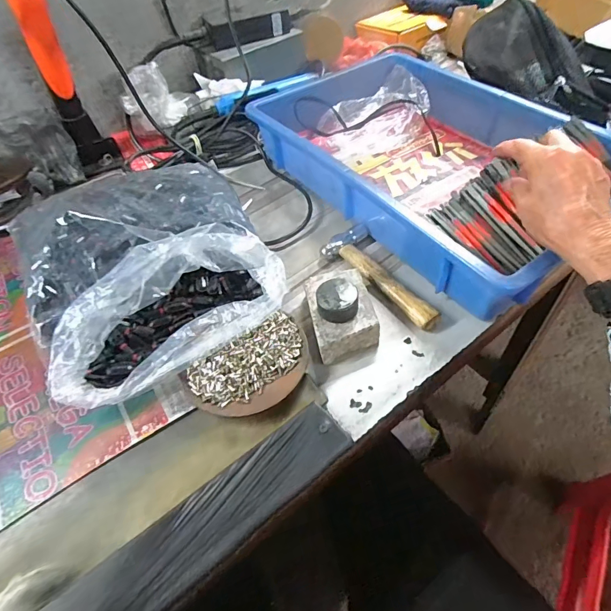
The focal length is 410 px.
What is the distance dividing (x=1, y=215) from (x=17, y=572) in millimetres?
434

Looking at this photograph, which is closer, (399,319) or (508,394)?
(399,319)

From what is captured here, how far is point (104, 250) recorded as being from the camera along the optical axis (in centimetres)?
42.1

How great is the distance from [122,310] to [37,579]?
21.0cm

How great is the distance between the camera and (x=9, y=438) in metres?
0.363

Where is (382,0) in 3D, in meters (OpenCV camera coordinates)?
(0.158, -0.626, 0.804)

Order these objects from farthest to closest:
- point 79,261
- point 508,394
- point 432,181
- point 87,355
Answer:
point 508,394
point 432,181
point 79,261
point 87,355

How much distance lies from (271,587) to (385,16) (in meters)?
0.971

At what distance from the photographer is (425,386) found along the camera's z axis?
0.369m

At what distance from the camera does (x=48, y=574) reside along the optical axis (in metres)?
0.293

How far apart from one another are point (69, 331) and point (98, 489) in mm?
129

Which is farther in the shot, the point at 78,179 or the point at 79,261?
the point at 78,179

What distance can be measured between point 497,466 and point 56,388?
95.7cm

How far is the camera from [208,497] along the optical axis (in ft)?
1.024

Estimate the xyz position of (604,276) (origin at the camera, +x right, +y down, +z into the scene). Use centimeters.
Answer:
(21.6, -2.1, 28.8)

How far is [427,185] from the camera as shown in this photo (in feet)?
1.757

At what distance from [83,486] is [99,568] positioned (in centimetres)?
6.4

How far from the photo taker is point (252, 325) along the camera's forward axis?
38.7cm

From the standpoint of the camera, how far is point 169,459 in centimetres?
33.6

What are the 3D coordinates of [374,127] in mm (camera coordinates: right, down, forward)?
(105, -267, 597)

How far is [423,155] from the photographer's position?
57.6 cm

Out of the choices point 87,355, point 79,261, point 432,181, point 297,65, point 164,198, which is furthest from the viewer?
point 297,65

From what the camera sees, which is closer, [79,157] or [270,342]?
[270,342]
